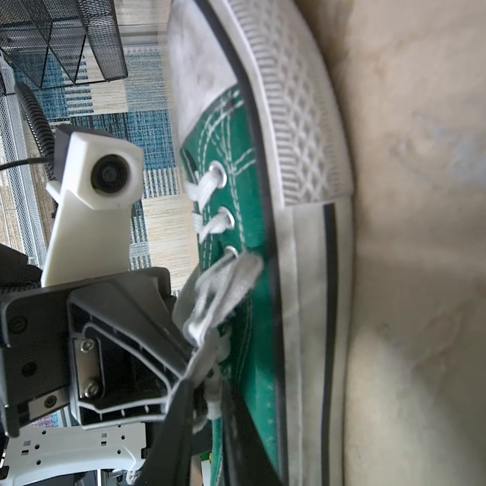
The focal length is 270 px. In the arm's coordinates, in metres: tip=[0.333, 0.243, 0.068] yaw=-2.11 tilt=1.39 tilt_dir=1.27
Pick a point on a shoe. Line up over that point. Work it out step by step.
Shoe: at (265, 159)
Where the gripper would land: (273, 380)
Offset right in the image ≈ -0.033 m
Offset up in the image ≈ 0.064 m
Image right, in the arm's axes = (cos(yaw), sin(yaw)) = (cos(-2.11), sin(-2.11)) = (-0.513, -0.858)
Image up, in the arm's axes = (-sin(yaw), cos(yaw)) = (0.858, -0.513)
Move = offset right · image right + offset up · image up = -0.033 · (-0.513, -0.858) + 0.064 · (0.858, -0.513) = (0.072, -0.005) m
New position = tip + move = (0.333, 0.243) + (0.072, -0.005) = (0.405, 0.238) m
Length of the move = √(0.072² + (-0.005)²) = 0.072 m
Lined up to begin with (within 0.02 m)? 0.072 ≥ 0.02, so no
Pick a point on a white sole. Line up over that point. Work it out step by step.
White sole: at (273, 43)
Where the gripper would land: (273, 380)
Offset right in the image ≈ -0.048 m
Offset up in the image ≈ 0.089 m
Image right, in the arm's axes = (cos(yaw), sin(yaw)) = (cos(-2.11), sin(-2.11)) = (-0.513, -0.858)
Image up, in the arm's axes = (-sin(yaw), cos(yaw)) = (0.858, -0.513)
Move = offset right · image right + offset up · image up = -0.048 · (-0.513, -0.858) + 0.089 · (0.858, -0.513) = (0.101, -0.004) m
New position = tip + move = (0.333, 0.243) + (0.101, -0.004) = (0.434, 0.239) m
Length of the move = √(0.101² + (-0.004)²) = 0.101 m
Lined up to begin with (within 0.02 m)? 0.101 ≥ 0.02, so no
